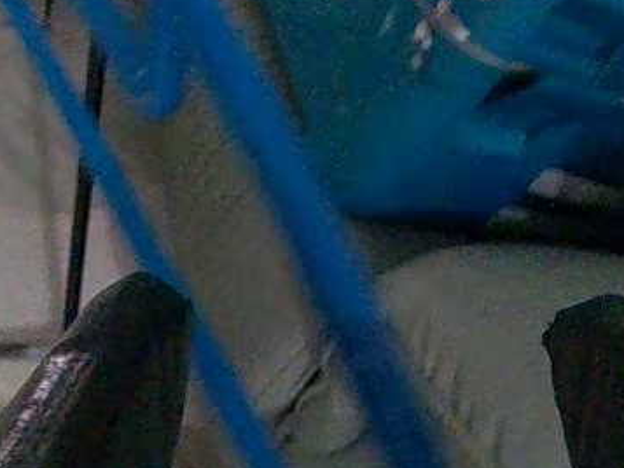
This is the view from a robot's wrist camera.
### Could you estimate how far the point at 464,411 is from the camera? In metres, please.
0.37 m

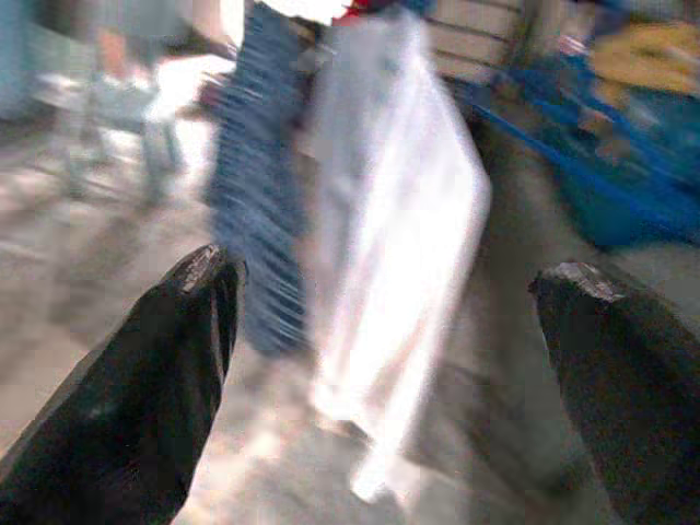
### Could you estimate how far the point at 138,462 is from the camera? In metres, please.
0.06 m

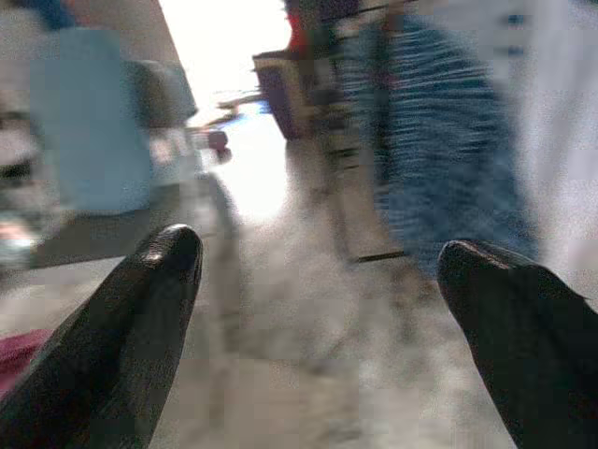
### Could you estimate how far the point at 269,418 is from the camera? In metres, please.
0.87 m

